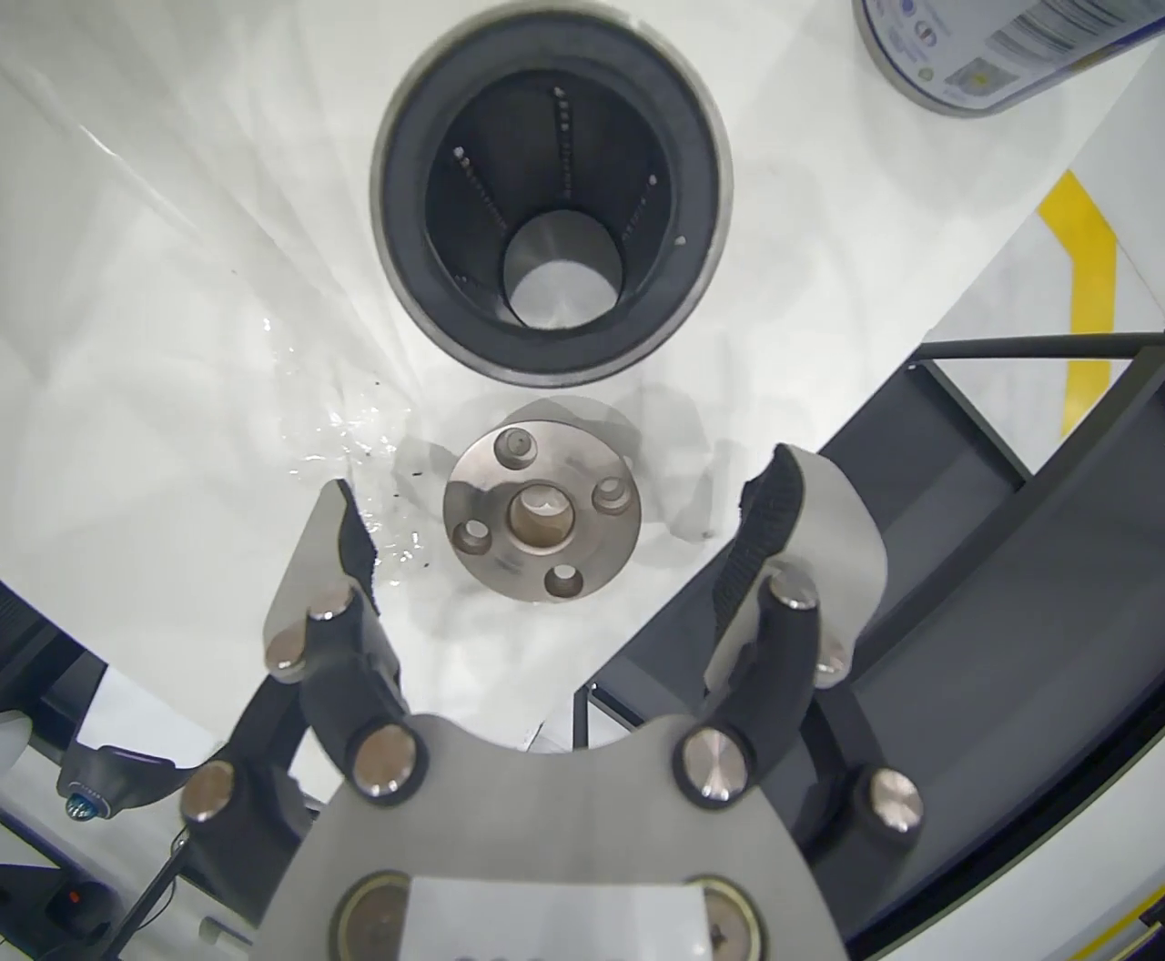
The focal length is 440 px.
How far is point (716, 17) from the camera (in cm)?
10.4
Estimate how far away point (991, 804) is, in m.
0.43
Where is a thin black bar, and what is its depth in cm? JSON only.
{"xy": [952, 351], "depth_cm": 55.7}
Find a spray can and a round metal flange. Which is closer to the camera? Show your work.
Spray can: pixel (960, 58), depth ≈ 8.5 cm
Round metal flange: pixel (543, 515), depth ≈ 12.1 cm
Comparison: 8.5 < 12.1
Closer to the camera: spray can
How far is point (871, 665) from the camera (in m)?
0.39
